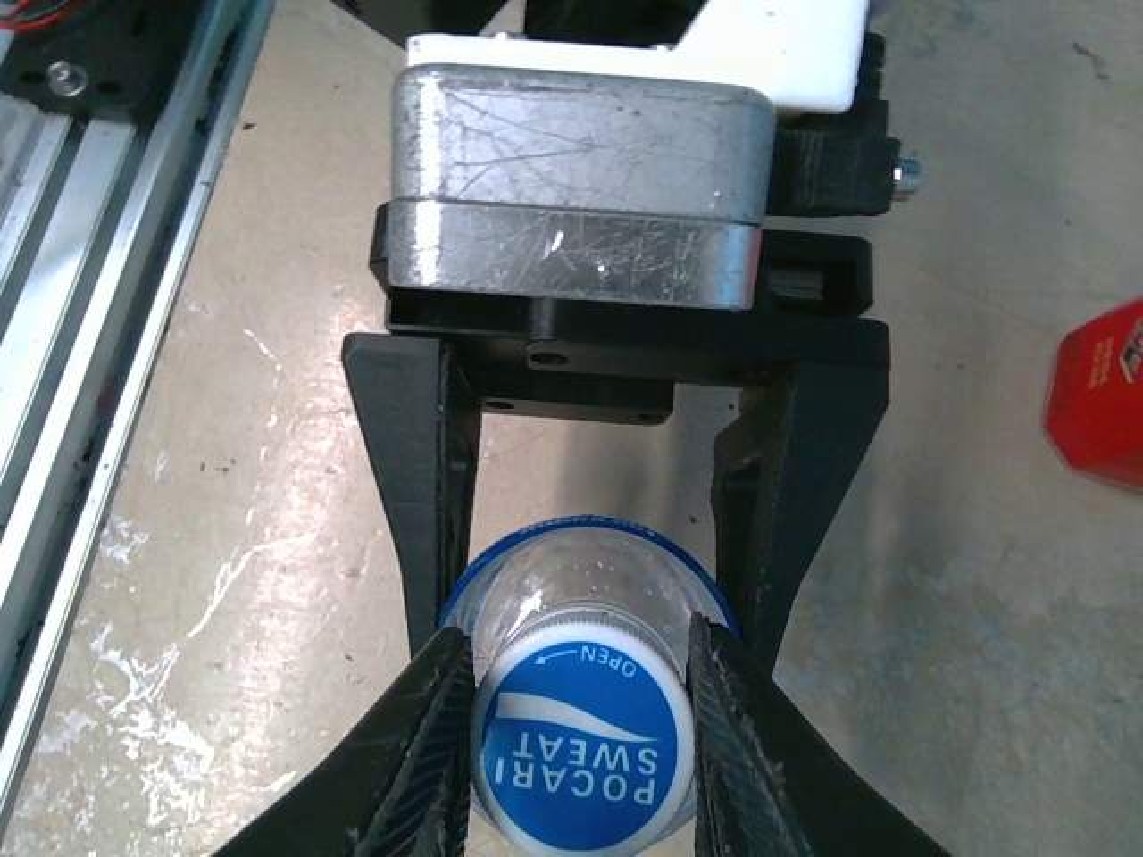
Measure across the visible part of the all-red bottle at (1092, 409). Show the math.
Actual size ≈ 5.6 cm
Opposite edges: (1092, 320), (1092, 475)
Size in the image = 475 - 320 = 155 px
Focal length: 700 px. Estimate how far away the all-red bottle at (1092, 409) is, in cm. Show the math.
Distance = focal length × actual size / size in the image = 700 × 5.6 / 155 = 25.3 cm
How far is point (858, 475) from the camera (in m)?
0.260
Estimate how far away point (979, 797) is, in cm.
23.1
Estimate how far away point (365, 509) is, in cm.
25.8
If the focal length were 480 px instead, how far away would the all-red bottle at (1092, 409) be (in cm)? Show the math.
Distance = focal length × actual size / size in the image = 480 × 5.6 / 155 = 17.3 cm
